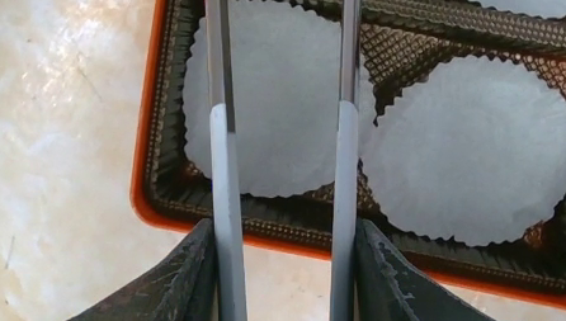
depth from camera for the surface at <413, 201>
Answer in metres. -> Around 0.251m
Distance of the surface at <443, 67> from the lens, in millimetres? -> Around 239mm
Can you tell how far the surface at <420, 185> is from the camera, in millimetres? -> Around 250mm
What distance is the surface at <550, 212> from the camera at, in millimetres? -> Around 251mm
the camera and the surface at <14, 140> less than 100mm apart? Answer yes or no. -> No
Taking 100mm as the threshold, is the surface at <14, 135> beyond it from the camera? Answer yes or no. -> Yes
